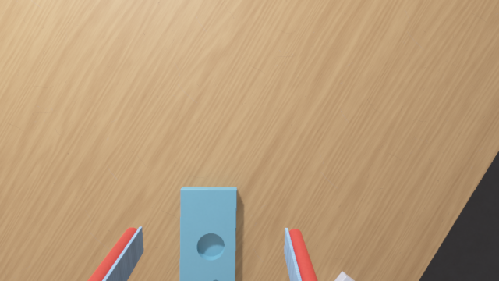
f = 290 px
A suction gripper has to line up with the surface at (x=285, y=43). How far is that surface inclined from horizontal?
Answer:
~0°
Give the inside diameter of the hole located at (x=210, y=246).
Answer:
~3.0 centimetres
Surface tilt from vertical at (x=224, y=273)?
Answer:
~90°
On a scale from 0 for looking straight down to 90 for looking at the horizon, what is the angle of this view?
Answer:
~5°
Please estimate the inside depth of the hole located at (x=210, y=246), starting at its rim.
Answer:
~0.9 centimetres
